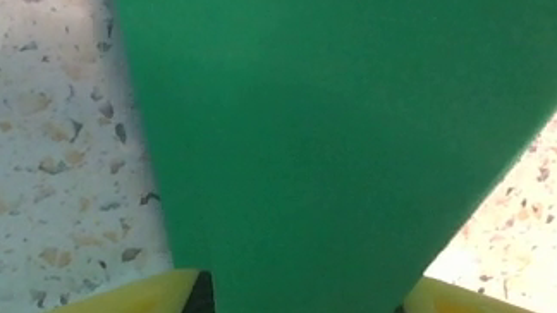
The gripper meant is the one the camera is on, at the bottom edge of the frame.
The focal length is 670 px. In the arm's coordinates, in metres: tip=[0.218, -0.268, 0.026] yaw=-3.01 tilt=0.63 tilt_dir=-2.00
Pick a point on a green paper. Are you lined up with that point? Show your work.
Green paper: at (389, 24)
Spot straight below the gripper: (278, 290)
Offset right in the image ≈ 0.011 m
Offset up in the image ≈ 0.039 m
Image right, in the arm's axes = (cos(yaw), sin(yaw)) = (cos(-3.01), sin(-3.01)) = (-0.991, -0.131)
Image up, in the arm's axes = (-sin(yaw), cos(yaw)) = (0.131, -0.991)
Move = offset right · image right + offset up · image up = 0.011 · (-0.991, -0.131) + 0.039 · (0.131, -0.991) = (-0.006, -0.040) m
Goal = tip + move = (0.218, -0.268) + (-0.006, -0.040) = (0.212, -0.308) m
Distance to move = √((-0.006)² + (-0.040)²) = 0.040 m
Lined up (within 0.02 m)? 0.040 ≥ 0.02, so no
